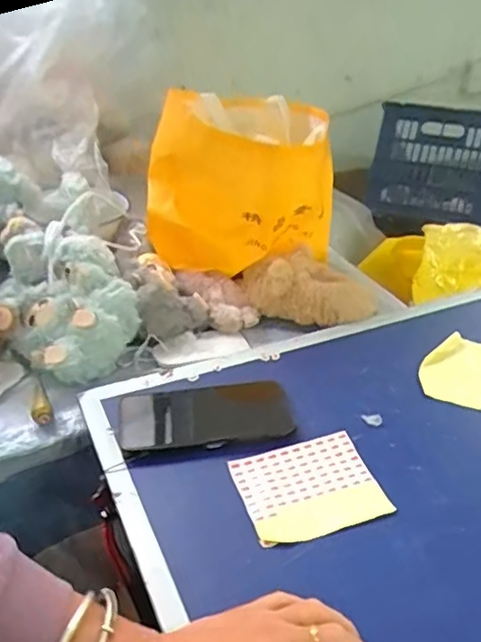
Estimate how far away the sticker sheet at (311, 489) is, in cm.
52.6
